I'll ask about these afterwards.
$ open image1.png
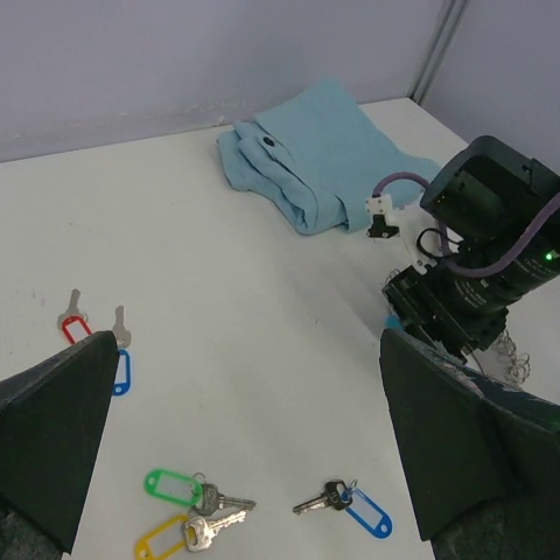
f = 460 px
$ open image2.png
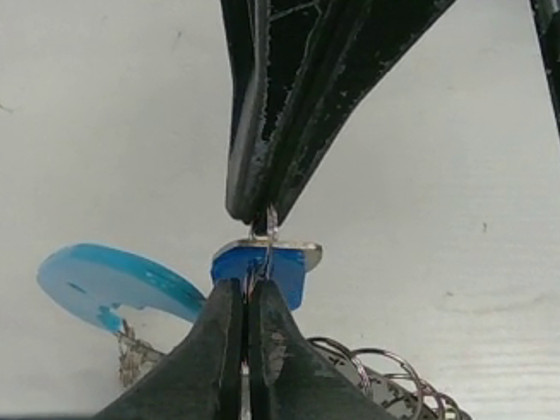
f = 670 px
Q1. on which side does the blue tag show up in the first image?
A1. right

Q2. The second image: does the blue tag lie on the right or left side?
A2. left

